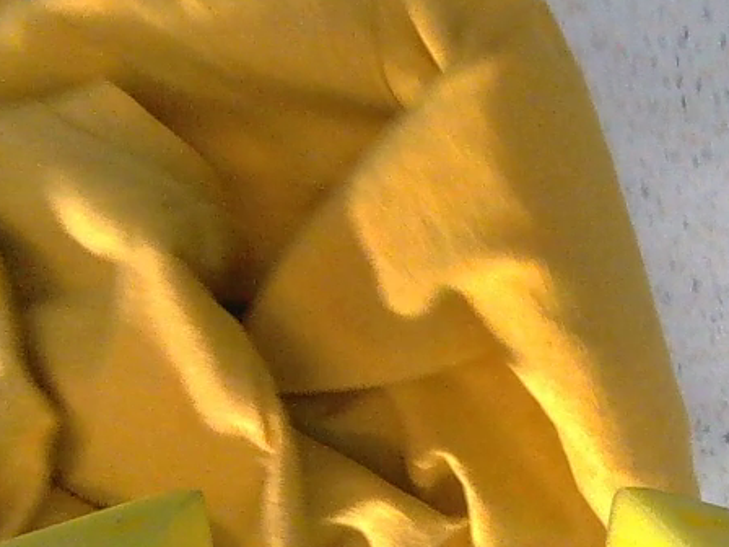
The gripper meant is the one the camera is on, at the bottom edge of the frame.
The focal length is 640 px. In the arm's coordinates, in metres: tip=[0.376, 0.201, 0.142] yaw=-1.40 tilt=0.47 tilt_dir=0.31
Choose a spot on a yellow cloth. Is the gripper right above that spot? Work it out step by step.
Yellow cloth: pixel (324, 132)
Spot straight below the gripper: (425, 422)
Error right in the image: about -0.023 m
Error up in the image: about 0.072 m
Image right, in the arm's axes = (cos(yaw), sin(yaw)) = (cos(-1.40), sin(-1.40)) = (0.170, -0.985)
Image up, in the arm's axes = (-sin(yaw), cos(yaw)) = (0.985, 0.170)
Move = error right * image right + error up * image up = -0.023 * (0.170, -0.985) + 0.072 * (0.985, 0.170) = (0.067, 0.035) m
Goal = tip + move = (0.376, 0.201) + (0.067, 0.035) = (0.443, 0.236) m
Length of the move = sqrt(0.067^2 + 0.035^2) = 0.076 m
Lined up (within 0.02 m)? 0.076 >= 0.02, so no
